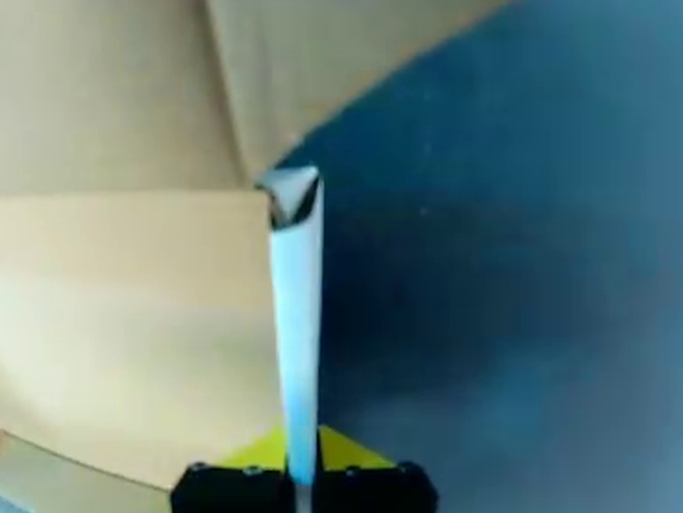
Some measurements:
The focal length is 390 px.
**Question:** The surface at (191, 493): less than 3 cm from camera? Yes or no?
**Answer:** No

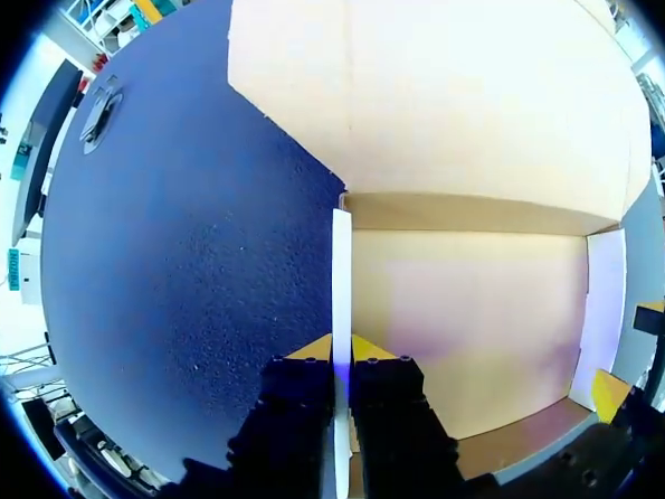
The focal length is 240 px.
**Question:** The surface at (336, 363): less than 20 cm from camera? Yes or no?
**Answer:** Yes

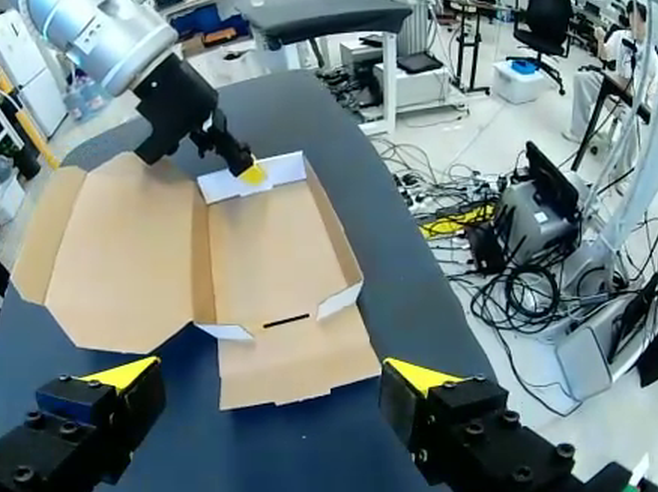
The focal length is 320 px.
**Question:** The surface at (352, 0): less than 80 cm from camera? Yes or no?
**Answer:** No

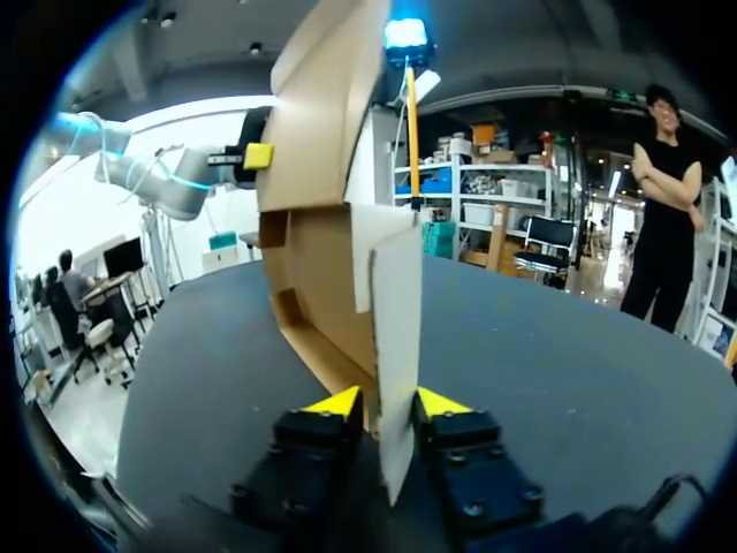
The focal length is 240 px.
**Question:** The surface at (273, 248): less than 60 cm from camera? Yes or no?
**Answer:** Yes

